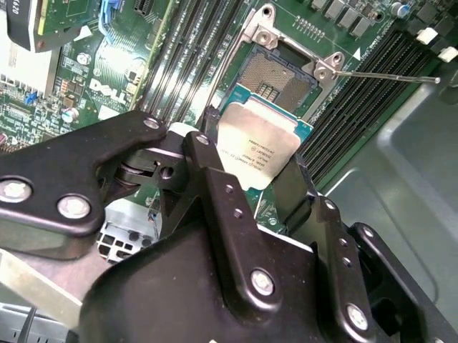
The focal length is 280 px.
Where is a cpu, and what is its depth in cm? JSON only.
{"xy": [260, 143], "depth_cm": 14.4}
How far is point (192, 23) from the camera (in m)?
0.174
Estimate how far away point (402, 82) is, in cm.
19.2
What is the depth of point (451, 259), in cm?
13.8
